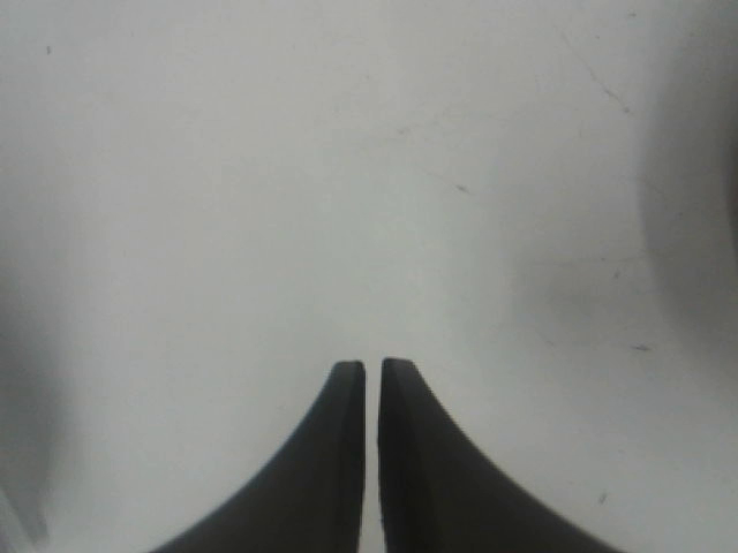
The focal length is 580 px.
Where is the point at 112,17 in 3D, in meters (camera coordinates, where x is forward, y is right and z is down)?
(0.267, -0.118, -0.108)

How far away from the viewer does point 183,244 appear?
0.254 m

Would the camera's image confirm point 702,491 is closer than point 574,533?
No

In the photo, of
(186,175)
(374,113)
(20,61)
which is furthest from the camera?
(20,61)

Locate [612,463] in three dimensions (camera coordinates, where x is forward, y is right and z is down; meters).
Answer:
(0.198, 0.083, 0.072)

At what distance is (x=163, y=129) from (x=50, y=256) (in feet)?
0.287

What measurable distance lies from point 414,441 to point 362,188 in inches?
5.93

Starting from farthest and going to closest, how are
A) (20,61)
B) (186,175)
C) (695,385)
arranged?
1. (20,61)
2. (186,175)
3. (695,385)

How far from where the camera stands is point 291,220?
0.236 metres

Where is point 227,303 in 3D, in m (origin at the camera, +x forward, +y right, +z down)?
(0.247, -0.060, 0.021)

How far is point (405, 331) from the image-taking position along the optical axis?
0.220m

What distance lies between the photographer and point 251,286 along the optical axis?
243 millimetres

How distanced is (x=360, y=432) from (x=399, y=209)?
0.137m

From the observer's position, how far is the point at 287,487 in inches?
2.86

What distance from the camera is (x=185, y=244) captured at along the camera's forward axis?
0.254m

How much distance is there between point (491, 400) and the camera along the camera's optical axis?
21.0 centimetres

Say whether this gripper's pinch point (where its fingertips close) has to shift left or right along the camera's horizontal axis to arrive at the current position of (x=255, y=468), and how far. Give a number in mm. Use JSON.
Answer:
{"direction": "left", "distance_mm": 48}

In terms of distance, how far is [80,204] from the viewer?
10.80 inches

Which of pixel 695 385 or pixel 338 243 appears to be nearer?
pixel 695 385

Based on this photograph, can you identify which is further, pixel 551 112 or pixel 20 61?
pixel 20 61

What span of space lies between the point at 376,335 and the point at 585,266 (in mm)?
81

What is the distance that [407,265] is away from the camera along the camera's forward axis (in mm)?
219

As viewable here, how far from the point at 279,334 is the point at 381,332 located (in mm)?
44

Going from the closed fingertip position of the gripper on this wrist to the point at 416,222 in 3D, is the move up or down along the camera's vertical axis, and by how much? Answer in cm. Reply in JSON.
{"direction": "up", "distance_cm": 4.3}

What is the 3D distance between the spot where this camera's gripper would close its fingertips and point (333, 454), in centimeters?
4.0

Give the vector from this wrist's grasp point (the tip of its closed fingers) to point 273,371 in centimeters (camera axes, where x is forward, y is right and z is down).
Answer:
(11.9, -4.0, 1.8)

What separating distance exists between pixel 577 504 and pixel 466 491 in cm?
15.5
